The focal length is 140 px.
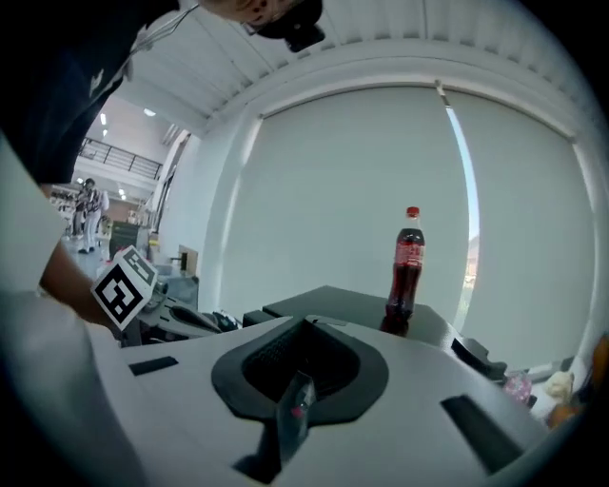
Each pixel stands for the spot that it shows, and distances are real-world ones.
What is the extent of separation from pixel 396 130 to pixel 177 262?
2066 millimetres

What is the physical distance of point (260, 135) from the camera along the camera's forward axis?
1.203 meters

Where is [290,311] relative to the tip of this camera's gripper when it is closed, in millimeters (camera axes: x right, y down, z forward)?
(-20, 66, 139)

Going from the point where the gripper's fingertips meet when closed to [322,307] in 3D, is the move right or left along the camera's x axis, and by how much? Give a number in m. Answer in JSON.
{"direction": "right", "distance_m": 0.042}

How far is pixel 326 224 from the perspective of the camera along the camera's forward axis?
2.611 feet

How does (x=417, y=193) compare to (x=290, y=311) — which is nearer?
(x=290, y=311)

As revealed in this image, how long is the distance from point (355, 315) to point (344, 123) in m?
1.143

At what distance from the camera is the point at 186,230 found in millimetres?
1275

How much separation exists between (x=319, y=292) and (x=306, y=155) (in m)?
0.918

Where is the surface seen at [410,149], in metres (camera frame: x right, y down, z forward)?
(0.586, -0.537, 0.607)

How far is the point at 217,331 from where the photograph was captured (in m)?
0.194

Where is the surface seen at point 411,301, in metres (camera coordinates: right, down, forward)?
(0.206, 0.109, 0.232)

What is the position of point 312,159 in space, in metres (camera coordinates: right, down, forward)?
(0.049, -0.586, 0.886)

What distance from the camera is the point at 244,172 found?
4.000ft

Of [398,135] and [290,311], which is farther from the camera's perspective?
[398,135]

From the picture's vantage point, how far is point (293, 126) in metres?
1.011

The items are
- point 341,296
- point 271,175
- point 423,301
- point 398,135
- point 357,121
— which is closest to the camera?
point 341,296

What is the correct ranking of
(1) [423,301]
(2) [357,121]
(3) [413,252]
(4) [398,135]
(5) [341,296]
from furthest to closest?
(2) [357,121], (4) [398,135], (1) [423,301], (5) [341,296], (3) [413,252]

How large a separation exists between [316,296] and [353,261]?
0.408 metres

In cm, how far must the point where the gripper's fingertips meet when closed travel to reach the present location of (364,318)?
21.3

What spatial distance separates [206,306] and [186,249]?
585mm

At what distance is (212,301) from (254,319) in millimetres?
1288

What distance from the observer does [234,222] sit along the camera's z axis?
3.868ft

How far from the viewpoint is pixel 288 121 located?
41.34 inches

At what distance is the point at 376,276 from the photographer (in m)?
0.653

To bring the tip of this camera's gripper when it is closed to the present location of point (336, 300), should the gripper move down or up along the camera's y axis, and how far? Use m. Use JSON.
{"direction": "down", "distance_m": 0.091}

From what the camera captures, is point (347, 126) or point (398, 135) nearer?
point (398, 135)
